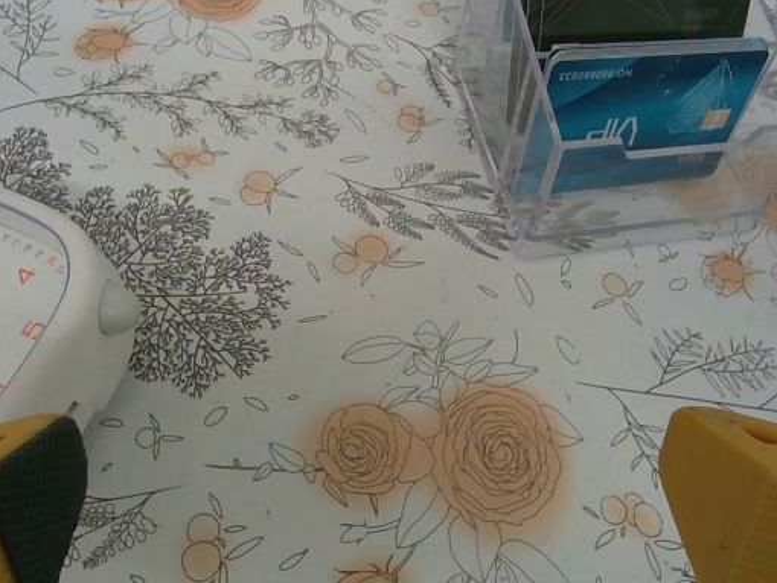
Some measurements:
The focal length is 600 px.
Prompt: 8 centimetres forward along the gripper axis — would that still leave it short of the holder @ <527, 157>?
Response: Yep.

Prompt: Left or right of the gripper: the holder @ <527, 157>?
Response: Right.

